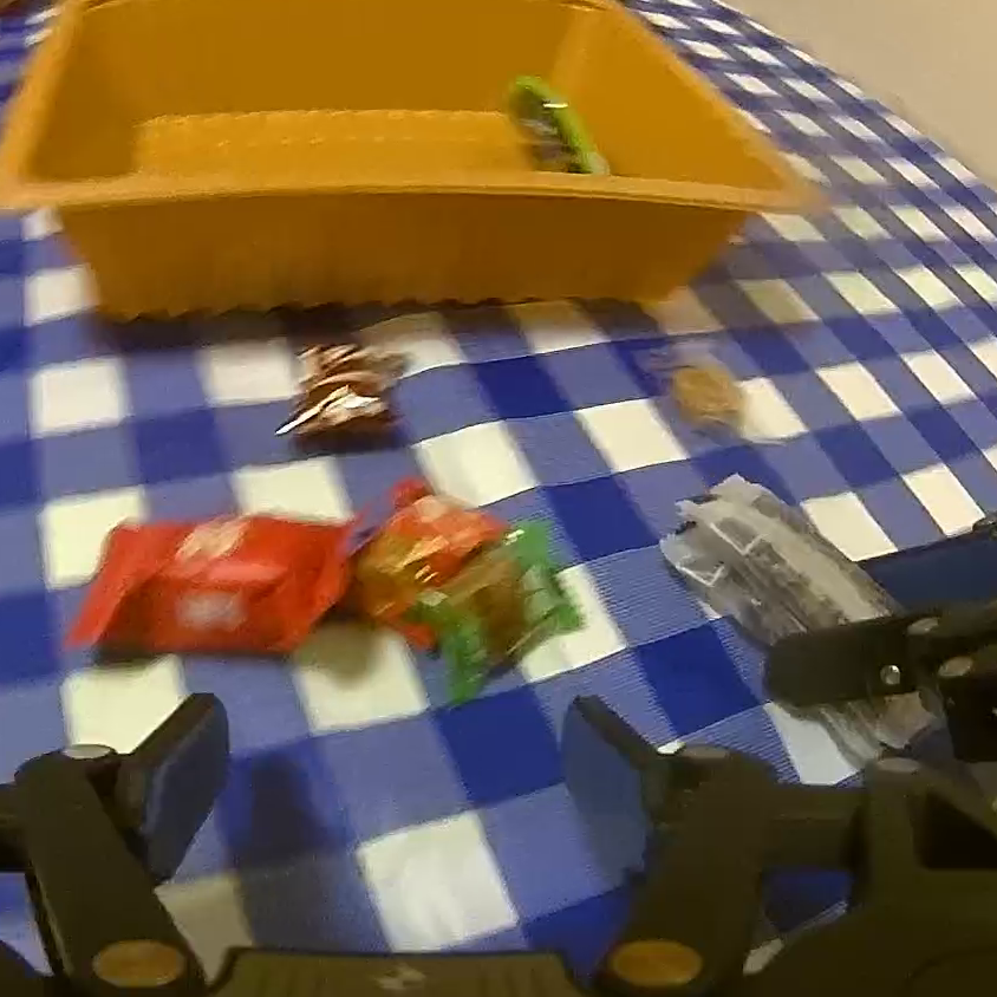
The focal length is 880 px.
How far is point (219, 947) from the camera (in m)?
0.161
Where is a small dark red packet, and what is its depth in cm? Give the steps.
Pixel: (228, 584)
Edges: (209, 653), (210, 520)
Size in pixels = √((210 - 209)² + (653 - 520)²) = 133 px
Actual size ≈ 3.0 cm
Distance = focal length · actual size / size in pixels = 880 · 3.0 / 133 = 19.8 cm
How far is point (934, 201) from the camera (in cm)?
44.5
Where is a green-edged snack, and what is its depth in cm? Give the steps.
Pixel: (503, 599)
Edges: (438, 647), (554, 572)
Size in pixels = √((554 - 438)² + (647 - 572)²) = 138 px
Actual size ≈ 3.4 cm
Distance = focal length · actual size / size in pixels = 880 · 3.4 / 138 = 21.7 cm
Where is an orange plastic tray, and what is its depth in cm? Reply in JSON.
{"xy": [221, 141], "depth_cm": 37.5}
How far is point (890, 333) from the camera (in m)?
0.338
